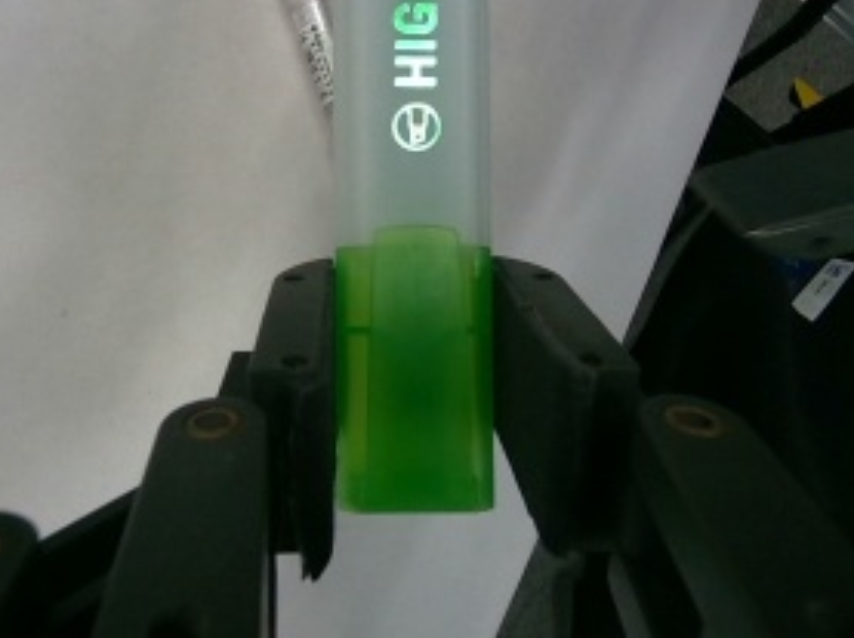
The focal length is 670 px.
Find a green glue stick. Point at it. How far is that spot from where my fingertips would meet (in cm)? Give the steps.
Where the fingertips would meet: pixel (414, 313), depth ≈ 11.4 cm
Green glue stick: pixel (414, 319), depth ≈ 8.6 cm
Forward = object depth - fingertip depth = 8.6 - 11.4 = -2.8 cm
Right of the fingertips ≈ -0.2 cm
Down from the fingertips ≈ -0.1 cm
Distance = √(forward² + right² + down²) = √((-2.8)² + (-0.2)² + (-0.1)²) = 2.8 cm
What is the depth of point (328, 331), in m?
0.083
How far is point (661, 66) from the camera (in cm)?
21.7
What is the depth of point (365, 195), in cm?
8.7
